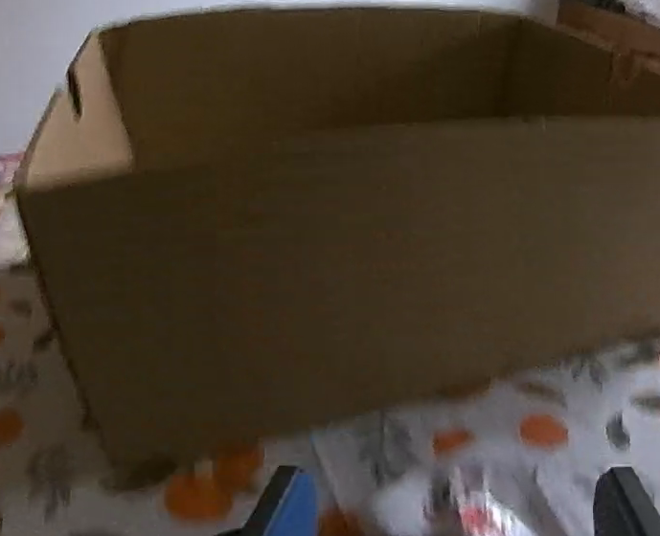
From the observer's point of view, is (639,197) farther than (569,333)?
No

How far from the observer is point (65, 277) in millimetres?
157

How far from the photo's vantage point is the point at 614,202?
208mm

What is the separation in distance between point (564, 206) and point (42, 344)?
0.254m

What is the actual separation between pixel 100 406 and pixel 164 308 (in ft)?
0.153

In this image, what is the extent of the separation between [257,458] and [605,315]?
0.169m

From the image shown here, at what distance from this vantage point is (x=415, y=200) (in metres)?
0.179

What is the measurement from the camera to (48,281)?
0.156 m

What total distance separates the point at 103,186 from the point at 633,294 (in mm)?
228

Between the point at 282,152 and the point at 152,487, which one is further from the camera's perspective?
the point at 152,487

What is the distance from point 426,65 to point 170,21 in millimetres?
180

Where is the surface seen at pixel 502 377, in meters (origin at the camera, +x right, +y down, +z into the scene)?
(0.077, 0.049, 0.253)

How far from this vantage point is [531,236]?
20.4 centimetres

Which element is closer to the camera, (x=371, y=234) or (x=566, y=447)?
(x=371, y=234)

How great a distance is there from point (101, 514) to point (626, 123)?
0.241m

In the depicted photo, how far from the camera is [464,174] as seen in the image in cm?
17.9

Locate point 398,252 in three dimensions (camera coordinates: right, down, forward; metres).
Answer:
(0.022, -0.005, 0.189)

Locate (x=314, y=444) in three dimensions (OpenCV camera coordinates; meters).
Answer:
(-0.007, 0.069, 0.225)

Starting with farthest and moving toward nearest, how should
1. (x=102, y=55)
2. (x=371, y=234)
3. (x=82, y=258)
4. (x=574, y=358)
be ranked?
(x=102, y=55) > (x=574, y=358) > (x=371, y=234) > (x=82, y=258)

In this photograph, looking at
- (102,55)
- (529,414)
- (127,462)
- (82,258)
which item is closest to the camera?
(82,258)

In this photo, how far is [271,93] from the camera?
38.1 cm

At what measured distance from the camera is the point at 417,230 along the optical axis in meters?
0.186

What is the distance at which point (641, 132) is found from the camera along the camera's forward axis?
19.1cm
